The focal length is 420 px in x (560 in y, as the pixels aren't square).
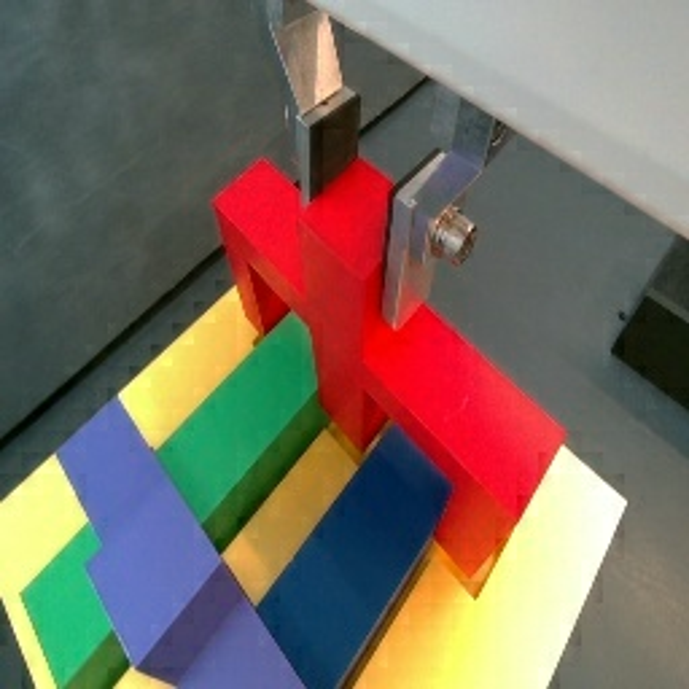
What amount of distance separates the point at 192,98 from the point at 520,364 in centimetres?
30.1

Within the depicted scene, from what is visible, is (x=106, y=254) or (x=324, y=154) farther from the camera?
(x=106, y=254)

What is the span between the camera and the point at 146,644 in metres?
0.113

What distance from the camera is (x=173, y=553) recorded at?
0.411 ft

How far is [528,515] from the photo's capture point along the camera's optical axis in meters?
0.202

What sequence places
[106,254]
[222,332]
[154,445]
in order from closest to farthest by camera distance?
[154,445] < [222,332] < [106,254]

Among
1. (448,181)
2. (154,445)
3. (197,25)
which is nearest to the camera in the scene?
(448,181)

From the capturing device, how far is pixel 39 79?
29.0 centimetres

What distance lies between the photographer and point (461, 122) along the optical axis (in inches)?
4.02

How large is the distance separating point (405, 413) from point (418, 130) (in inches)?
13.81

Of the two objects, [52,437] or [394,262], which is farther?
[52,437]

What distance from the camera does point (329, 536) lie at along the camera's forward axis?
0.574 ft

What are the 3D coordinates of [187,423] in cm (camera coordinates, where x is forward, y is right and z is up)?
(20.0, -7.1, -2.7)

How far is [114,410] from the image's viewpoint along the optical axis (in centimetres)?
18.6

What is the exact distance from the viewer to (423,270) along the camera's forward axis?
131 mm

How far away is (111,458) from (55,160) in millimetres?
208

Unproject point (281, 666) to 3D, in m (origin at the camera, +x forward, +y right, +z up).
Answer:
(0.138, -0.018, -0.079)

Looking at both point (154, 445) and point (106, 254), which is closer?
point (154, 445)

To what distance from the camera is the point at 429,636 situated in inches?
7.10

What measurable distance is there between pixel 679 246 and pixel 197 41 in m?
0.394

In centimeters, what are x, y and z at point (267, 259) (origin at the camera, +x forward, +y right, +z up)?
(17.9, -2.9, 2.8)

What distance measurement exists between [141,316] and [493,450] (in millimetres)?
292

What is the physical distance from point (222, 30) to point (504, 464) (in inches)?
13.76
